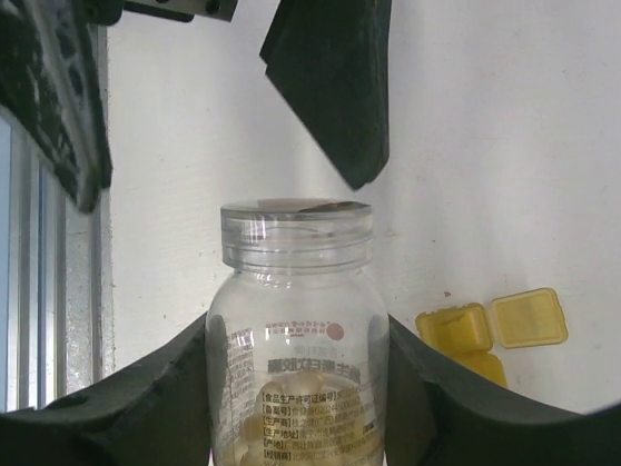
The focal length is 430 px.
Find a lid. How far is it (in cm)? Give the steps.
Position in the image: (273, 234)
Edge pixels: (222, 235), (371, 235)
Size in pixels = 371 - 222 = 149 px
Real size ~ 3.6 cm
Depth = focal length * real size / size in pixels = 430 * 3.6 / 149 = 10.4 cm
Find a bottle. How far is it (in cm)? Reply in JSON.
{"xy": [297, 325], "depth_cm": 10.0}
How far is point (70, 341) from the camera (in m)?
0.316
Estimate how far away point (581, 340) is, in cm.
25.6
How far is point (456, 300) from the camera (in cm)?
27.1
